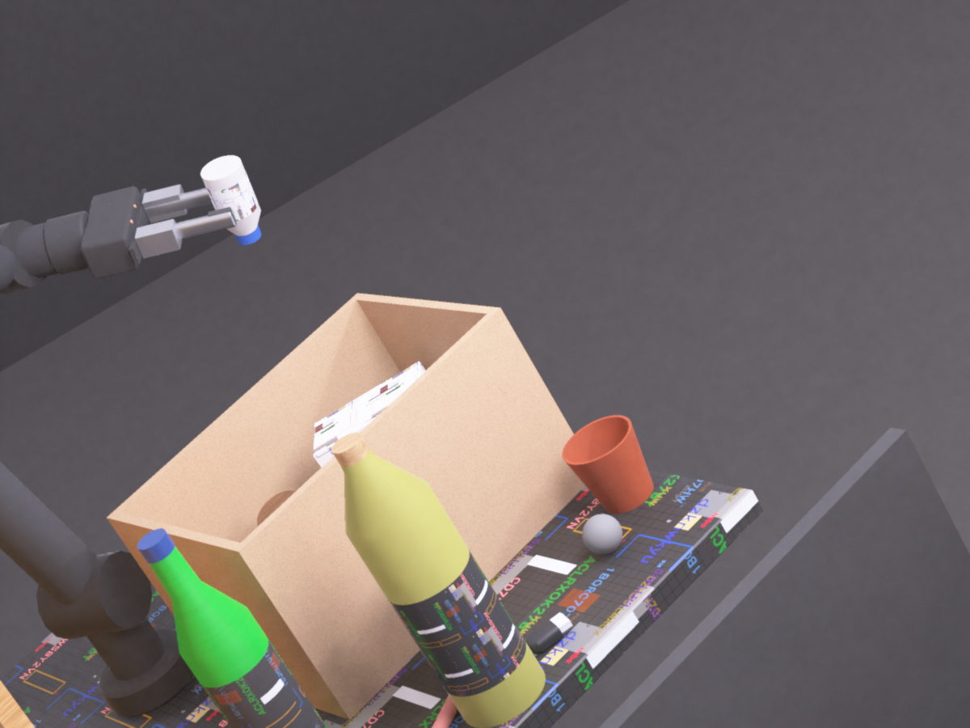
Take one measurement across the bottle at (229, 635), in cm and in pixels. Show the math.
Physical size ≈ 7.4 cm
Edges: (187, 664), (254, 619)
Size in pixels = √((254 - 187)² + (664 - 619)²) = 81 px
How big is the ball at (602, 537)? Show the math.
Physical size ≈ 3.8 cm
Edges: (602, 514), (602, 553)
Size in pixels = 553 - 514 = 39 px
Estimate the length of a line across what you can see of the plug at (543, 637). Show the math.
Physical size ≈ 4.7 cm
Edges: (529, 648), (568, 619)
Size in pixels = √((568 - 529)² + (648 - 619)²) = 49 px
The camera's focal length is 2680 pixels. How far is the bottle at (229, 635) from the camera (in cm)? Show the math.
Distance = focal length · physical size / size in pixels = 2680 · 7.4 / 81 = 244.8 cm
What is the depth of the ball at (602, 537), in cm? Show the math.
Distance = focal length · physical size / size in pixels = 2680 · 3.8 / 39 = 261.1 cm
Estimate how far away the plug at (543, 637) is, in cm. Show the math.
Distance = focal length · physical size / size in pixels = 2680 · 4.7 / 49 = 257.1 cm
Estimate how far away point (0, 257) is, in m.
3.112
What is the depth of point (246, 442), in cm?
283.4
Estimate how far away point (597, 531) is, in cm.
263.5
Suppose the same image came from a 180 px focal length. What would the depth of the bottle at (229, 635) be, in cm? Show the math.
Distance = focal length · physical size / size in pixels = 180 · 7.4 / 81 = 16.4 cm
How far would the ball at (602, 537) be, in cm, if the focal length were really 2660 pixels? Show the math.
Distance = focal length · physical size / size in pixels = 2660 · 3.8 / 39 = 259.2 cm
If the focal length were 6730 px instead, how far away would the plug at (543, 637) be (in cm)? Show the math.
Distance = focal length · physical size / size in pixels = 6730 · 4.7 / 49 = 645.5 cm
